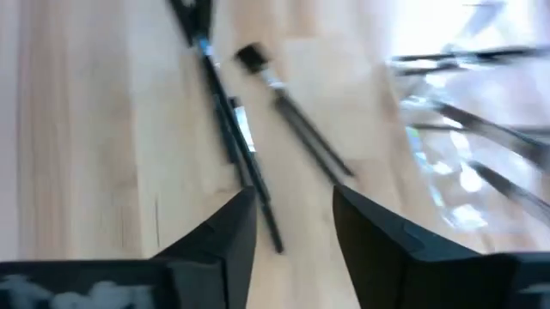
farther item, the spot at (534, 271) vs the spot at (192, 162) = spot at (192, 162)
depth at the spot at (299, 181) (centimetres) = 23.7
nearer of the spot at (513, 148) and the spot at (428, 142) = spot at (513, 148)
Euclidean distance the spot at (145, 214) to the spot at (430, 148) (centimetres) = 26.7
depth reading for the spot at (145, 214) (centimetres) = 20.1
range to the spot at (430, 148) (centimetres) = 28.0
